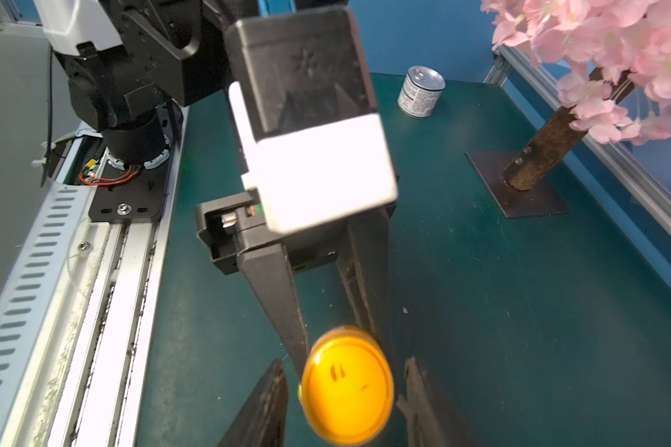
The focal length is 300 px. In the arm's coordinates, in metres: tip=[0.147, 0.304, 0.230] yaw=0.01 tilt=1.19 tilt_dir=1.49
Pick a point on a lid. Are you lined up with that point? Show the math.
Lid: pixel (345, 386)
Going straight down, the gripper lands at: (337, 385)
Error right in the picture: about 0.003 m
Error up in the picture: about 0.000 m
Picture right, in the arm's axes = (cos(yaw), sin(yaw)) = (cos(0.01), sin(0.01)) = (1.000, 0.010)
Picture up, in the arm's axes = (-sin(yaw), cos(yaw)) = (-0.010, 1.000)
Move = error right * picture right + error up * picture up = 0.003 * (1.000, 0.010) + 0.000 * (-0.010, 1.000) = (0.003, 0.000) m
Target = tip + move = (0.147, 0.304) + (0.003, 0.000) = (0.150, 0.304) m
Distance to move = sqrt(0.003^2 + 0.000^2) = 0.003 m
Lined up (within 0.02 m)? 0.003 < 0.02, so yes
